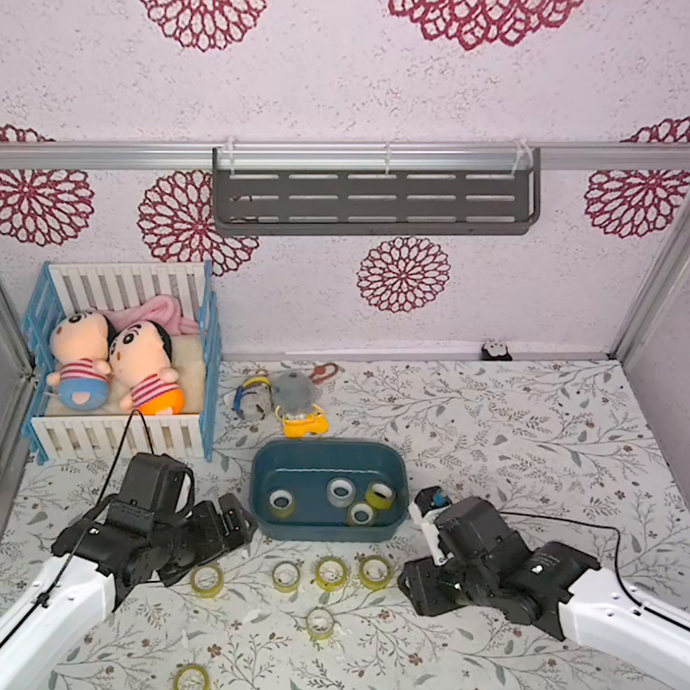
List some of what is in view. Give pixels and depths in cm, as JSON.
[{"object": "blue plush doll", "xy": [81, 341], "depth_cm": 107.4}, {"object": "pink blanket", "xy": [166, 310], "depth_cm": 112.6}, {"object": "white and blue toy crib", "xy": [128, 355], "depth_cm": 104.7}, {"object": "orange plush doll", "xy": [141, 353], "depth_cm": 104.7}, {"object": "grey plush toy blue straps", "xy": [253, 398], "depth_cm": 111.0}]
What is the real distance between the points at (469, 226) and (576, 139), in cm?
21.1
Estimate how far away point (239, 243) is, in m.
1.093
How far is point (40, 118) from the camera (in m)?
0.923
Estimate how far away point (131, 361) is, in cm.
104.8
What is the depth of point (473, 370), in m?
1.228
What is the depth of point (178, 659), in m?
0.876
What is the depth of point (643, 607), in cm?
53.1
